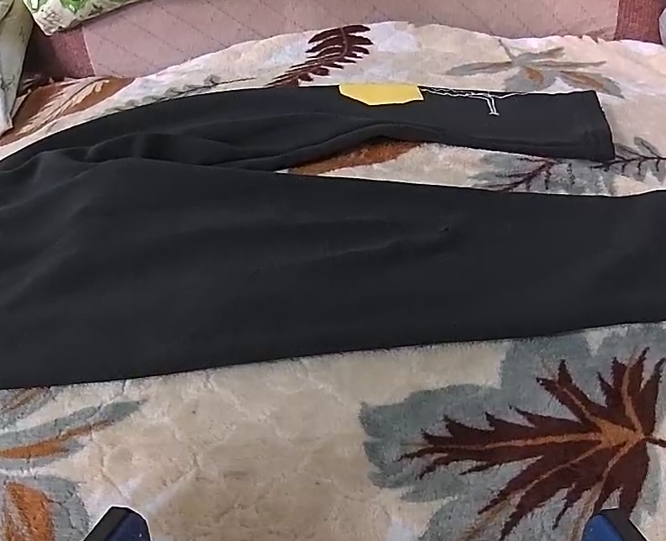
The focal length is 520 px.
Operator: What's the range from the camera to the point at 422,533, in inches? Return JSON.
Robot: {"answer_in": 6}
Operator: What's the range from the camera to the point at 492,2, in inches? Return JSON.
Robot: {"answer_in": 20}
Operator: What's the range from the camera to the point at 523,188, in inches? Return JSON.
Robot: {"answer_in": 12}
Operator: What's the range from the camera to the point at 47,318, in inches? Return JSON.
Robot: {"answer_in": 10}
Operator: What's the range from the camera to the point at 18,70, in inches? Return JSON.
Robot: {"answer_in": 20}
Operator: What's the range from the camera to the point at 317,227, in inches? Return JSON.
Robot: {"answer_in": 11}
